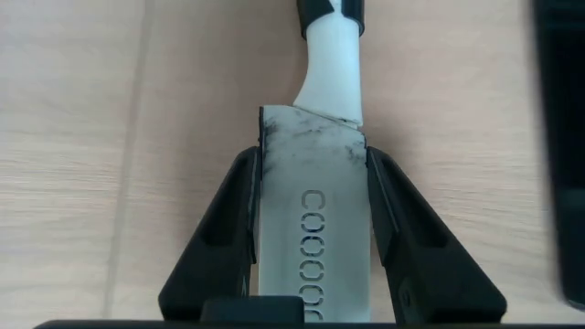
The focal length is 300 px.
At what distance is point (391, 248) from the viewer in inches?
3.57

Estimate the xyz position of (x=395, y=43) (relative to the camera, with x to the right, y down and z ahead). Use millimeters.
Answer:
(62, -70, 174)

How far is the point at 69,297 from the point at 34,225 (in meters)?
0.041

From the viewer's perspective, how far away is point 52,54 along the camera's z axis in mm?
171

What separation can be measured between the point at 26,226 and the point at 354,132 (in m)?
0.169

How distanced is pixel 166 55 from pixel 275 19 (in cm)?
6.7

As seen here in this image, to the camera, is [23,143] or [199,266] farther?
[23,143]

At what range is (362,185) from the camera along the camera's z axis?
0.124 metres

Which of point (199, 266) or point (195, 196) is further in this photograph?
point (195, 196)

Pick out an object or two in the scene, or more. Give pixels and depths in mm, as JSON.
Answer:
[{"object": "white-bladed knife", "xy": [313, 219], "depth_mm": 119}, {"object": "light wooden counter", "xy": [82, 137], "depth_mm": 160}]

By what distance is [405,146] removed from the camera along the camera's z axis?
16.1cm

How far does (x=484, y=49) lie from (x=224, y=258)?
186mm

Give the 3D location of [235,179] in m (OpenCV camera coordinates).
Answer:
(-0.020, 0.006, 0.111)

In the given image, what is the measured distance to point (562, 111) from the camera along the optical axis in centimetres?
16.2

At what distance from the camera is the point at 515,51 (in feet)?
0.565

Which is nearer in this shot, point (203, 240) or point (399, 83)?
point (203, 240)

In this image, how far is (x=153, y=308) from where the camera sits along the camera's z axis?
143mm

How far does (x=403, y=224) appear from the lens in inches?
3.48
